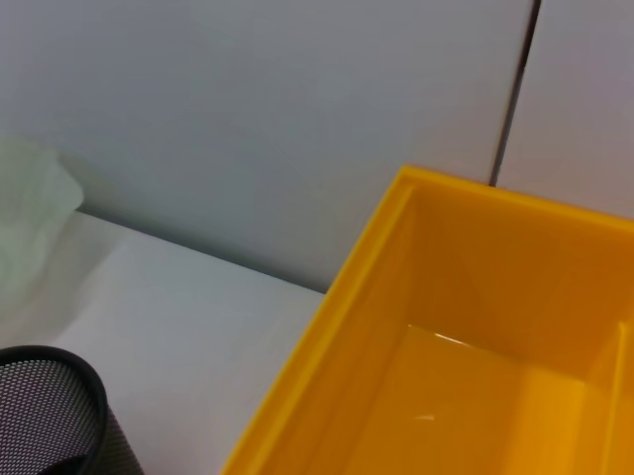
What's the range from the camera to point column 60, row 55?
38.4 centimetres
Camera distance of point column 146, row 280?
42.0 centimetres
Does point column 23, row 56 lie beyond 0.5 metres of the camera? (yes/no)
no
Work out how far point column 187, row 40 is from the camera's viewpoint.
33.1 centimetres
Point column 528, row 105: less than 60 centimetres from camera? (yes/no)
yes
